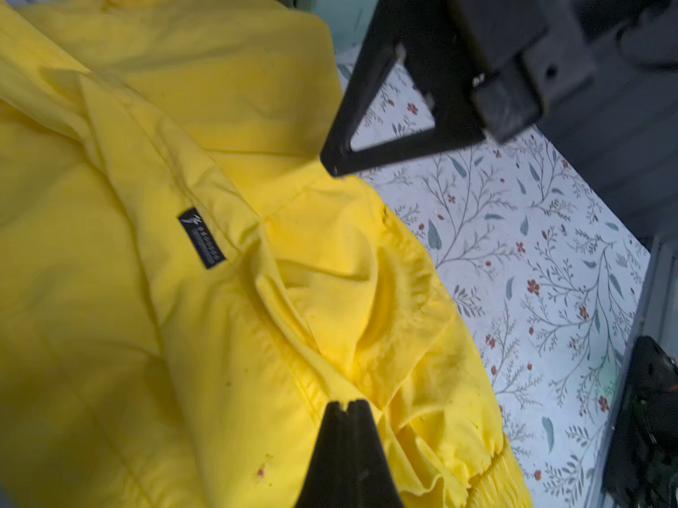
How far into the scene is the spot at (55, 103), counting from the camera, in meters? 0.179
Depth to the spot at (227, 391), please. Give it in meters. 0.160
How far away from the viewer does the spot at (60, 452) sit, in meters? 0.151
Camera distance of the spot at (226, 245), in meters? 0.181
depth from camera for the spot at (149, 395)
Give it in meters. 0.167
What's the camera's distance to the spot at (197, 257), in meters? 0.179
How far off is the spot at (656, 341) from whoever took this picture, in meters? 0.365
